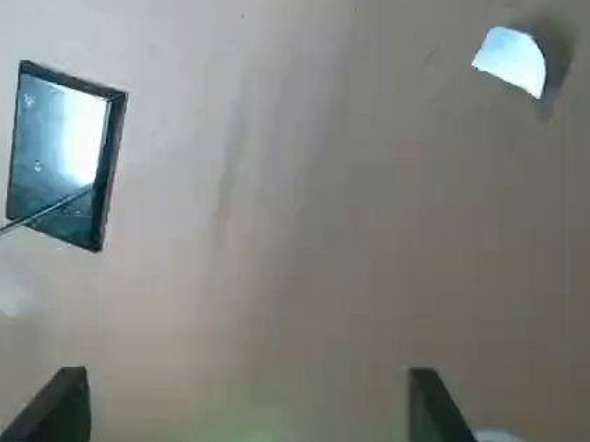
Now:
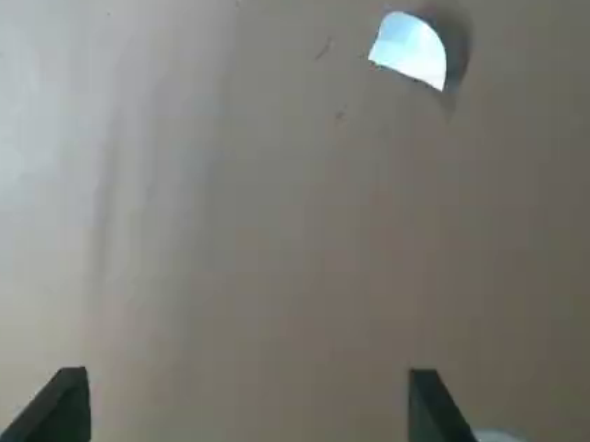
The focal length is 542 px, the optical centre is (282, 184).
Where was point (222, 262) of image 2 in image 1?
[324, 235]
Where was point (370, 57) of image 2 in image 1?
[473, 64]
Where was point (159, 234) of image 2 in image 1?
[272, 207]
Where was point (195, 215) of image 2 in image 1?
[304, 192]
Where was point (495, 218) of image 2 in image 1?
[580, 217]
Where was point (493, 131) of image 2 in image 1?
[585, 137]
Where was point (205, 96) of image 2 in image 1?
[321, 91]
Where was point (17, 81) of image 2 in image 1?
[163, 69]
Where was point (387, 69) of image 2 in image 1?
[489, 74]
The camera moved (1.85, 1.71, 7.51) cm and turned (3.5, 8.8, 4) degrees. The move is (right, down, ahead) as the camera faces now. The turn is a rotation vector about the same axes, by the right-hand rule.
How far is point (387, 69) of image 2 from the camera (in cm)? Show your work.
In image 1: (489, 74)
Lens distortion: small
With the camera's turn undone = (489, 74) rotated by (-3.5, -8.8, -4) degrees = (390, 102)
Disparity in y = 102 - 69 = 33 px
Pixels from centre = 102 - 184 = -82 px
Depth = (focal length * move down - pixels from centre * move ahead) / disparity = (542 * 1.71 - (-82) * 7.51) / 33 = (926.82 - (-615.82)) / 33 = 1542.64 / 33 = 46.7 cm
